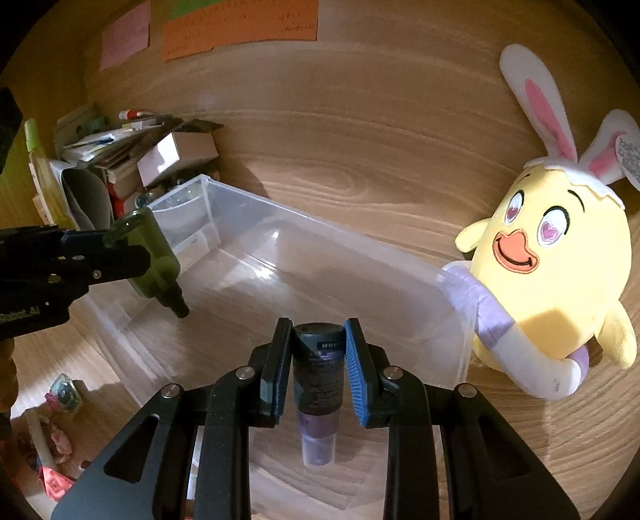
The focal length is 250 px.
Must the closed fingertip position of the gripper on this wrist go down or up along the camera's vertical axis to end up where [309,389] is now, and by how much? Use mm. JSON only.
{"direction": "down", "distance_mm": 20}

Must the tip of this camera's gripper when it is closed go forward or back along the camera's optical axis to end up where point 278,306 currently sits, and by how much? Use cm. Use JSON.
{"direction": "forward", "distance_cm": 8.0}

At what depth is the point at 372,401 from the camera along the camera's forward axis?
6.8cm

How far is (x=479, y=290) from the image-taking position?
137 millimetres

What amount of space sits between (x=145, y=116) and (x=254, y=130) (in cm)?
17.4

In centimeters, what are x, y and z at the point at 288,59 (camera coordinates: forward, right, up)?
(17.5, -2.7, 19.9)

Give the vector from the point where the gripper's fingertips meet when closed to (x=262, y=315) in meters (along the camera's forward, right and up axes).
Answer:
(0.072, -0.046, -0.005)

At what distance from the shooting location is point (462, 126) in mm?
171

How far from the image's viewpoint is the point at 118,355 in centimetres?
15.4

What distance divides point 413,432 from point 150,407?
79 mm

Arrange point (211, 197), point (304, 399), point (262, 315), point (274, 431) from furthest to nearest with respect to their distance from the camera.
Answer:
point (211, 197) → point (262, 315) → point (274, 431) → point (304, 399)

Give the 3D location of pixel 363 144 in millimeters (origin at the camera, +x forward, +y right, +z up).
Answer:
(219, 46, 119)

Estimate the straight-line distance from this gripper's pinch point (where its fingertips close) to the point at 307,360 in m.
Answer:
0.026

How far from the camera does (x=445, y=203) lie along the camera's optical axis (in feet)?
0.751

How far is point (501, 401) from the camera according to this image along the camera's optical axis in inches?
5.70

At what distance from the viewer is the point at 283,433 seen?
0.444 feet

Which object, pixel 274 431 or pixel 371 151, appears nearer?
pixel 274 431

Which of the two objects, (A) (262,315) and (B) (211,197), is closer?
(A) (262,315)

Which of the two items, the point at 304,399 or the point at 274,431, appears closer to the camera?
the point at 304,399

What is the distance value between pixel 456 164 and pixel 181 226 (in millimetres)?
276

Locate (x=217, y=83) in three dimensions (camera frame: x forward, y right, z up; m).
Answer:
(0.205, -0.110, 0.205)

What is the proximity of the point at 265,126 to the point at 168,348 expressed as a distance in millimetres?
237

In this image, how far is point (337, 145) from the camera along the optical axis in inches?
8.98

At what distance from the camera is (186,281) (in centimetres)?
22.0

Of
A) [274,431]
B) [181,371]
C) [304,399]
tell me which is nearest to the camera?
[304,399]

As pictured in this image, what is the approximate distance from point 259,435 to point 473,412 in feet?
0.441

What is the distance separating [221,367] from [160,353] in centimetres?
5.7
